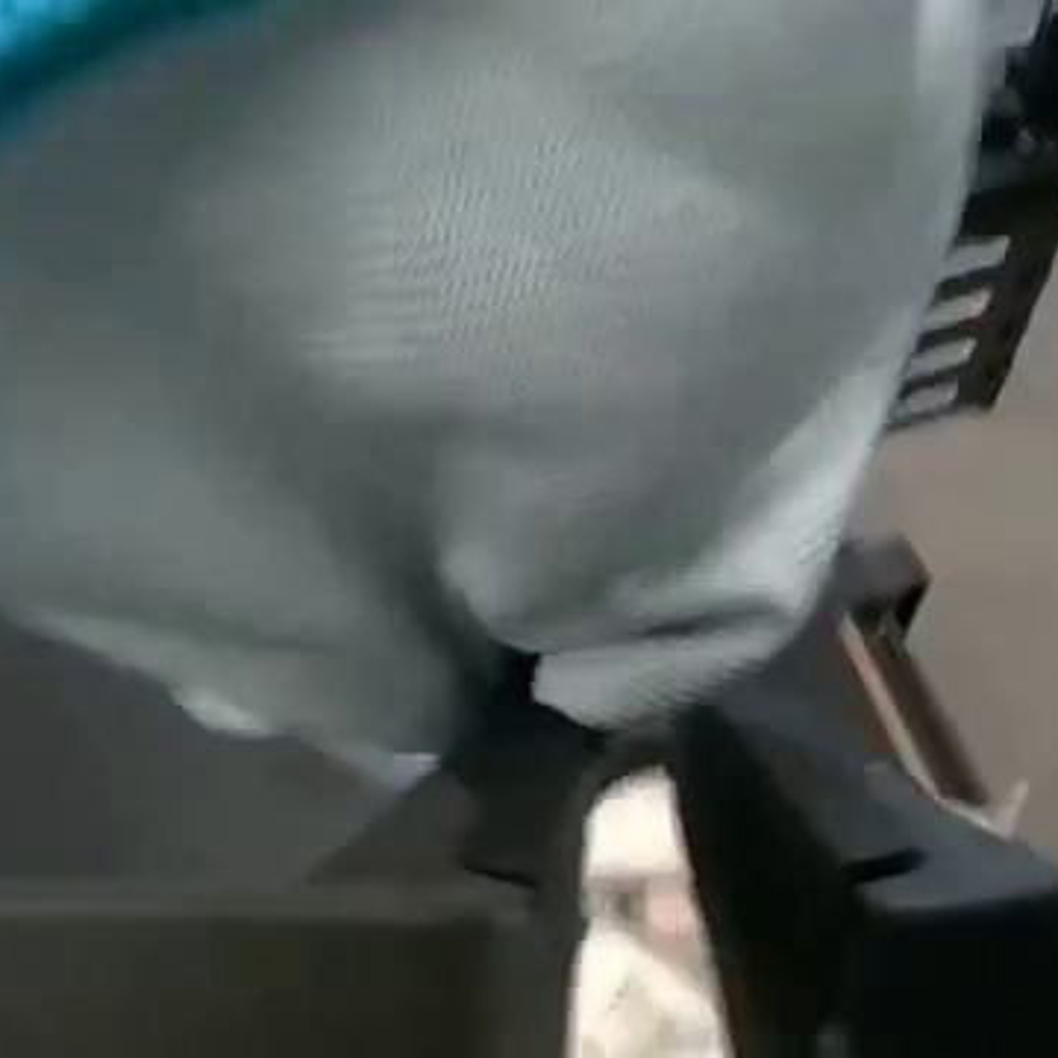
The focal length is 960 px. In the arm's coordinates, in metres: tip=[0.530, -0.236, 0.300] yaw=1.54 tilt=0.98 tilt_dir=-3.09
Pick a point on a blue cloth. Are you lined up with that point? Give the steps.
Blue cloth: pixel (330, 351)
Going straight down, the gripper lands at: (630, 705)
Error right in the picture: about -0.021 m
Error up in the picture: about 0.009 m
Picture right, in the arm's axes = (cos(yaw), sin(yaw)) = (cos(1.54), sin(1.54)) = (0.031, 1.000)
Picture up, in the arm's axes = (-sin(yaw), cos(yaw)) = (-1.000, 0.031)
Move = error right * picture right + error up * picture up = -0.021 * (0.031, 1.000) + 0.009 * (-1.000, 0.031) = (-0.010, -0.021) m
Goal = tip + move = (0.530, -0.236) + (-0.010, -0.021) = (0.520, -0.257) m
Distance to move = sqrt((-0.010)^2 + (-0.021)^2) = 0.023 m
Lined up (within 0.02 m)? 0.023 >= 0.02, so no
